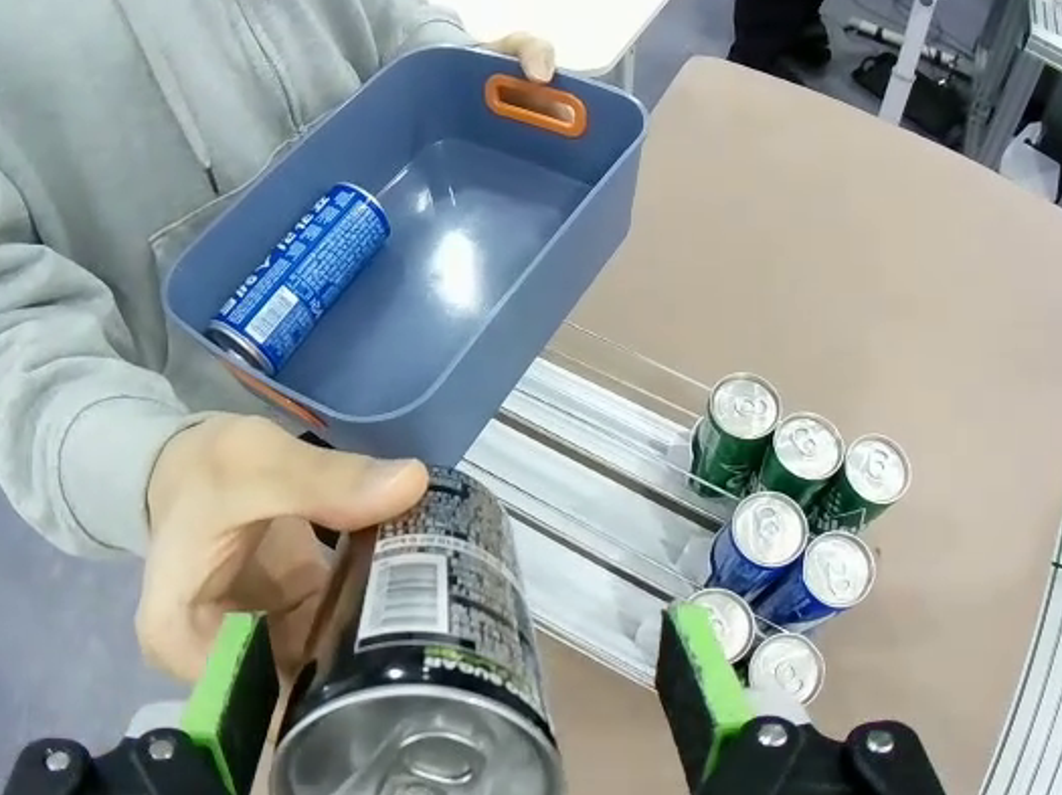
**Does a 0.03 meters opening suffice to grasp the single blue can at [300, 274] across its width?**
no

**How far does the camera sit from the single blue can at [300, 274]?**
approximately 0.439 meters

